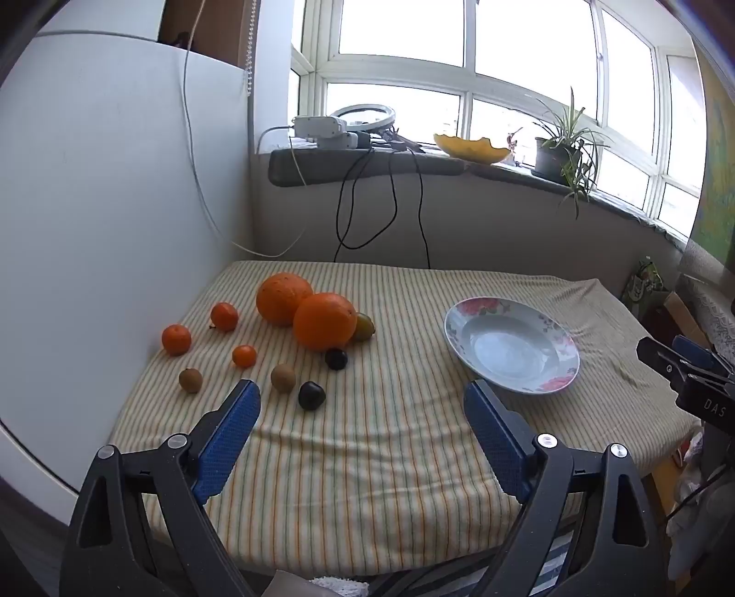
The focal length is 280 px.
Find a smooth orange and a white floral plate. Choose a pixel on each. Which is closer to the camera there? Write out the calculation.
Smooth orange: pixel (325, 320), depth ≈ 28.5 cm
White floral plate: pixel (506, 340), depth ≈ 32.9 cm
Comparison: 28.5 < 32.9
Answer: smooth orange
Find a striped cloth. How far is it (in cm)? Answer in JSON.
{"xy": [379, 481], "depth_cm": 18.7}
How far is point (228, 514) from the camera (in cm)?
15.2
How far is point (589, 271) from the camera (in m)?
0.649
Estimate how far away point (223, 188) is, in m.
0.438
